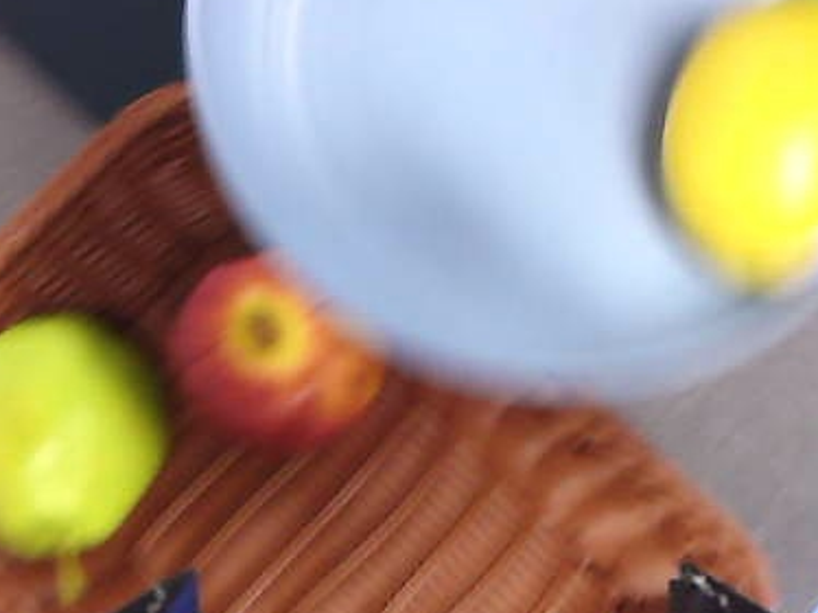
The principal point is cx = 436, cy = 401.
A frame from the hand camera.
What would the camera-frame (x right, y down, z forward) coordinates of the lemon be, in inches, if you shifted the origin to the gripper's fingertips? (3.4, -3.7, 4.4)
